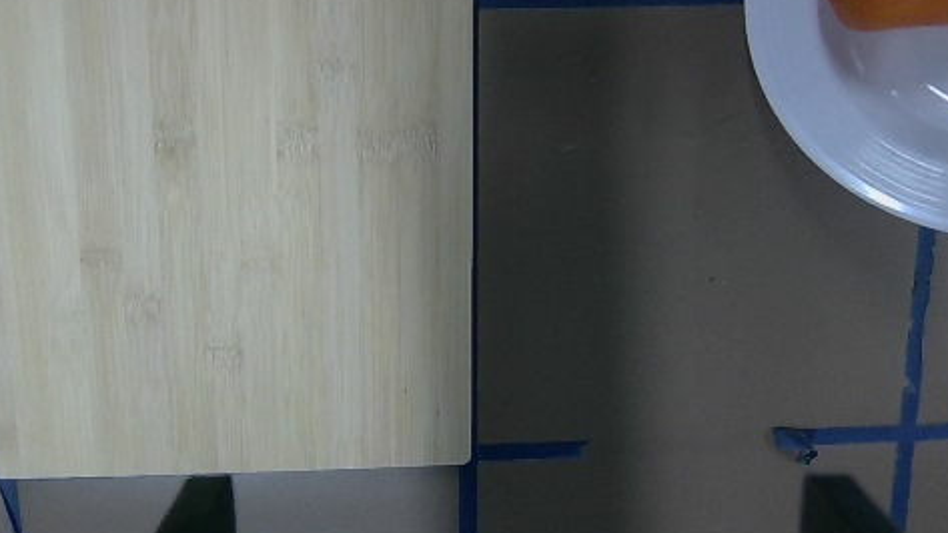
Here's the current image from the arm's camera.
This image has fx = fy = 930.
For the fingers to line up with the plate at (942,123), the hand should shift 24.0 cm right.
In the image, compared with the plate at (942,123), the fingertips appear lower.
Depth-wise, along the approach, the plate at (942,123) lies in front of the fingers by 31.8 cm.
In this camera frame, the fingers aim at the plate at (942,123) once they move up.
